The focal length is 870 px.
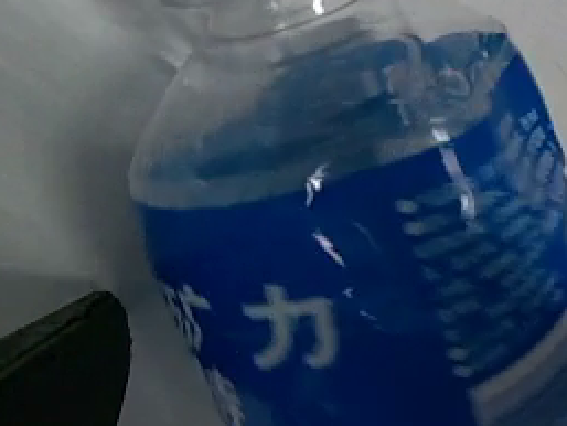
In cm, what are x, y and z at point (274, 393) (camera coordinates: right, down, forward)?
(-0.1, 2.4, 11.6)

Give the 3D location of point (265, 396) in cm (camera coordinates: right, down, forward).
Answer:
(-0.2, 2.4, 11.7)

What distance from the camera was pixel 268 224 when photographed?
0.106 metres

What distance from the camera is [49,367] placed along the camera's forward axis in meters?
0.122

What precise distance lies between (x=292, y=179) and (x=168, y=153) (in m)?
0.022

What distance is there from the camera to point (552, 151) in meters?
0.116

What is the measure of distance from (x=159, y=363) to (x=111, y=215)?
0.102 feet

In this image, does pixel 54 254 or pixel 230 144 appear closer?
pixel 230 144

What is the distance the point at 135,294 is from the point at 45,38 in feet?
0.154

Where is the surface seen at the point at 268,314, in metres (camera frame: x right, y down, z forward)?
(-0.002, 0.013, 0.110)

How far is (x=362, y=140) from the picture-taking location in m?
0.105

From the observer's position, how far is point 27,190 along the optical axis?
5.71 inches

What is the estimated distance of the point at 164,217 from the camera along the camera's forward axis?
0.380ft

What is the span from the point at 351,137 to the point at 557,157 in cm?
3.2

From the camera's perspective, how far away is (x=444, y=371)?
10.9 cm

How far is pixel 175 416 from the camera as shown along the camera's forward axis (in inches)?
6.69

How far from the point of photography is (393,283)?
4.14 inches

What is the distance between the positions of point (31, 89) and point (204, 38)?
0.034 metres

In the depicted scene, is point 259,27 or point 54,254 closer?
point 259,27

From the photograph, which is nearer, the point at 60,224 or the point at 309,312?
the point at 309,312
